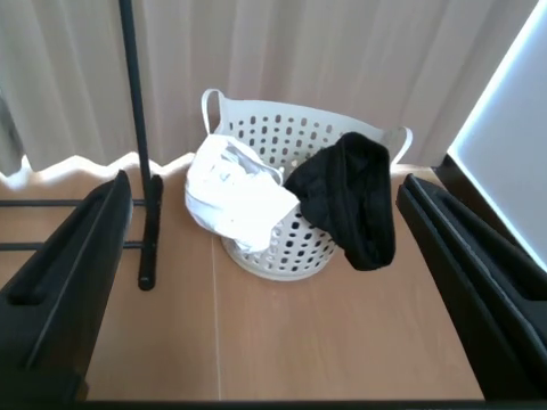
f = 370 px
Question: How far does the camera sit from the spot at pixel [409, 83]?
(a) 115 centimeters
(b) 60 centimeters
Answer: a

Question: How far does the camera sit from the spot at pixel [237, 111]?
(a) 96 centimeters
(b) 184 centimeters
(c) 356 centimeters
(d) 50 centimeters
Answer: a

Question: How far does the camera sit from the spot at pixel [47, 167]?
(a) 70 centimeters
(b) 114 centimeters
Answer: b

